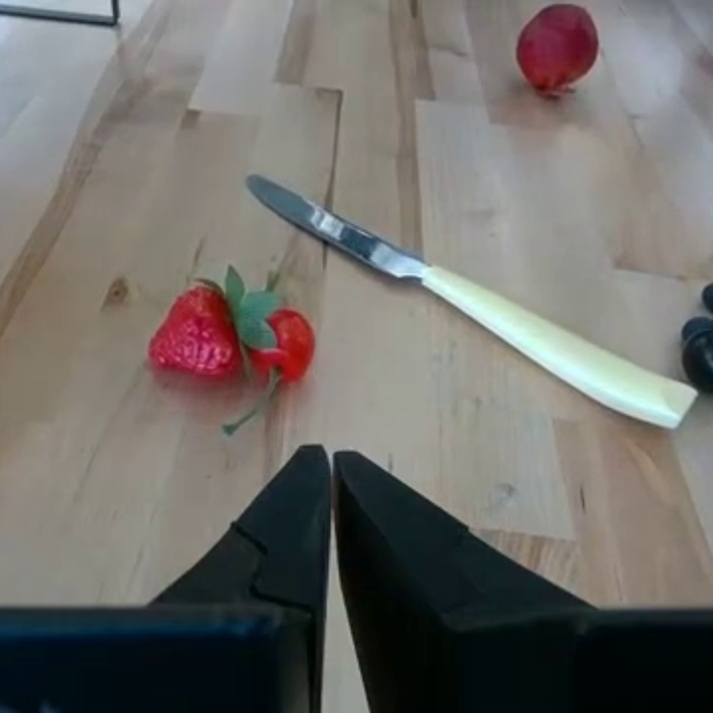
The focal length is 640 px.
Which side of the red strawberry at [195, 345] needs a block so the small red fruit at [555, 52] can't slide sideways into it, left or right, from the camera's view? Right.
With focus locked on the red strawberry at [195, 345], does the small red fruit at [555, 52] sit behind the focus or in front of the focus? Behind the focus.
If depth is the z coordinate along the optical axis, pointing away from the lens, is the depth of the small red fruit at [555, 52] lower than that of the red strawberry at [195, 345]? No.
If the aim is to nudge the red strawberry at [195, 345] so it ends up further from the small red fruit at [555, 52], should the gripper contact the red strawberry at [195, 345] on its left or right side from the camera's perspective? Right.
